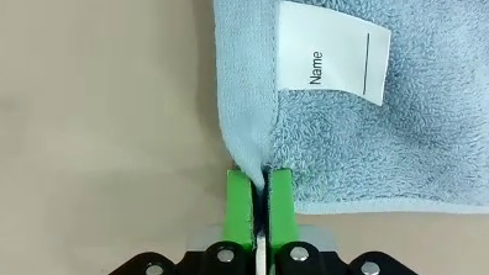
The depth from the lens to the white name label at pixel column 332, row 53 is 13.7 centimeters.
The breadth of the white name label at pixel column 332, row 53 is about 2.5 centimeters.
